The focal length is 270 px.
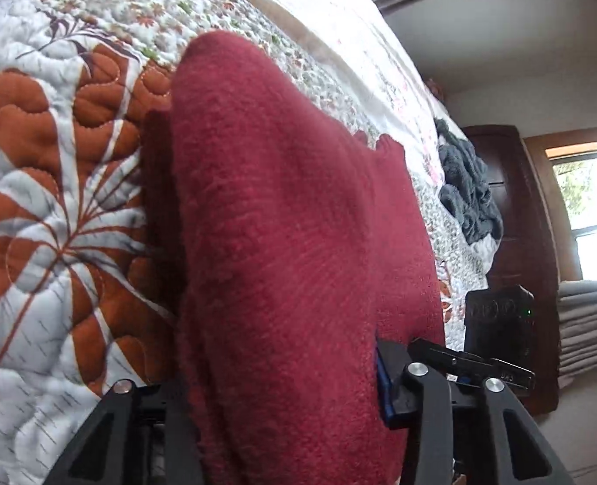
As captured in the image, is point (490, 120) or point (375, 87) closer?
point (375, 87)

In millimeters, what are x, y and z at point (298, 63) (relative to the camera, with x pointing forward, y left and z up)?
(232, 2, 184)

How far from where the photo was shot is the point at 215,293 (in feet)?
0.210

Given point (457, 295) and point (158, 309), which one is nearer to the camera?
point (158, 309)

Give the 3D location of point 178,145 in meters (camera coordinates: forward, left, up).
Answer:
(0.070, 0.035, 0.029)

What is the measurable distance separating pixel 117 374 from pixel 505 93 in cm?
244.1

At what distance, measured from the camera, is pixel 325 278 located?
7.8 centimetres

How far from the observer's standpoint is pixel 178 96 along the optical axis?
70 millimetres

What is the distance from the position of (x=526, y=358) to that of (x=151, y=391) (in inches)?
10.41

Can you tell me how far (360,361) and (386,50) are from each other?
88.0 centimetres

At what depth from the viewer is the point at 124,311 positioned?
7.8 cm

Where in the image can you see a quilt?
(46, 170)

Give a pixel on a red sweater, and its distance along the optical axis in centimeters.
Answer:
[286, 237], 7.3 centimeters

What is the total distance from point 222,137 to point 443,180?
84.5 cm

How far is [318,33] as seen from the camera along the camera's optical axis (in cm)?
27.4

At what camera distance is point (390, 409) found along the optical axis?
66 mm

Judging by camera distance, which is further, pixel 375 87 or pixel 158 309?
pixel 375 87

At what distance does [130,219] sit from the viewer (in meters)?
0.087

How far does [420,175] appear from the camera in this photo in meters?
0.527
